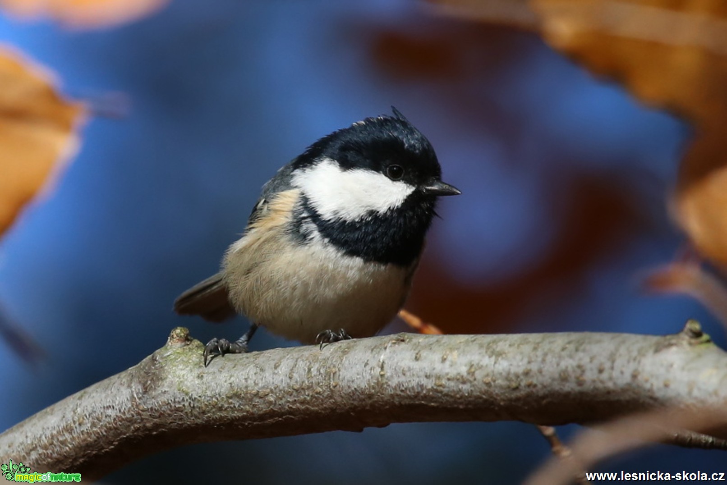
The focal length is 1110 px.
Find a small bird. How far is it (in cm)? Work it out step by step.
Pixel: (328, 240)
Edges: (204, 360), (429, 144)
Size in pixels = √((429 - 204)² + (360 - 144)²) = 312 px
Actual size ≈ 6.1 cm
Distance from the camera = focal length × actual size / size in pixels = 1110 × 6.1 / 312 = 21.7 cm
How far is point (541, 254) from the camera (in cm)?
22.5
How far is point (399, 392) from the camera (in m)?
0.155
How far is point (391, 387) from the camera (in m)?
0.155
